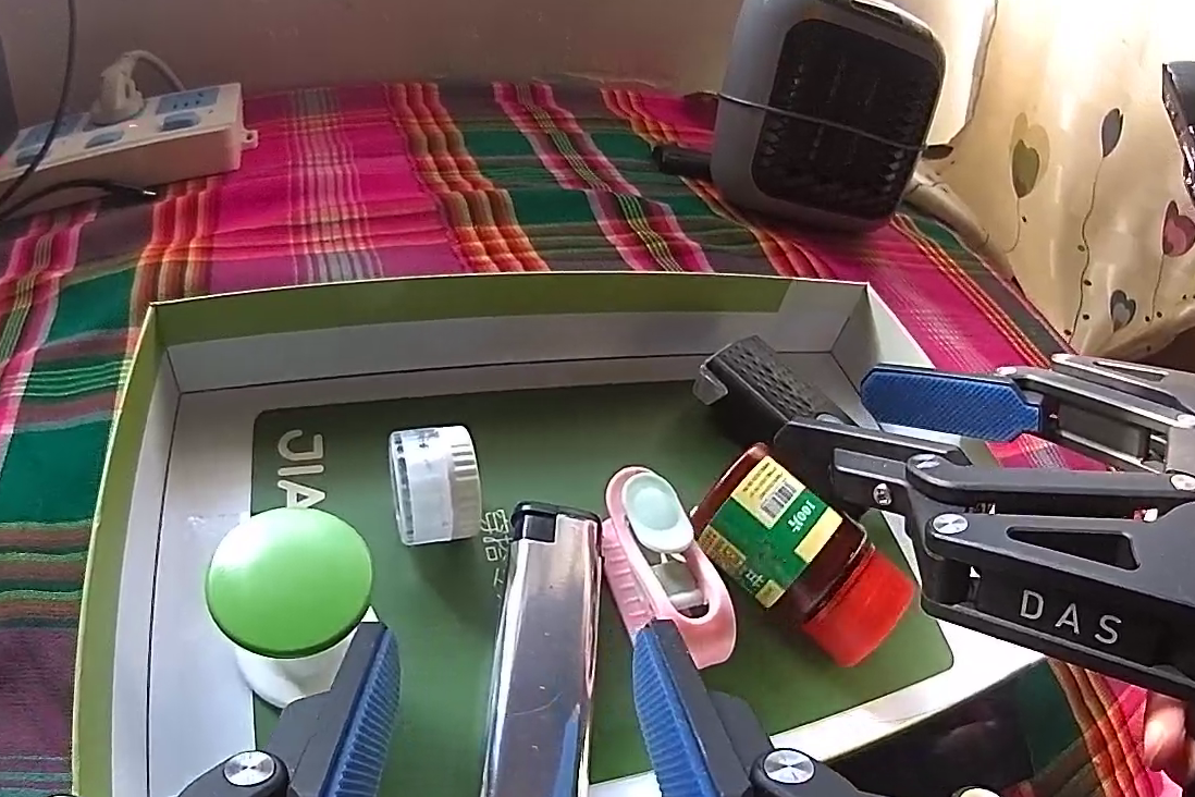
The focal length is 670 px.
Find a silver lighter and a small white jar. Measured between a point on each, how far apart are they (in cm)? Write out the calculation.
Silver lighter: pixel (541, 675), depth: about 13.7 cm
Small white jar: pixel (434, 479), depth: about 14.9 cm
Gap across the image: about 4.7 cm
Depth gap = 14.9 - 13.7 = 1.2 cm
Distance = sqrt(gap across the image^2 + depth gap^2) = sqrt(4.7^2 + 1.2^2) = 4.9 cm
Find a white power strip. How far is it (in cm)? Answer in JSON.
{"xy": [57, 174], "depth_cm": 25.0}
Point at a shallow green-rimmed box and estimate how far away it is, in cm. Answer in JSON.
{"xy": [155, 490], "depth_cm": 15.8}
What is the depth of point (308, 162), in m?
0.298
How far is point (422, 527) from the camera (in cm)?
15.3
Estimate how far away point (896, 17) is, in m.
0.232
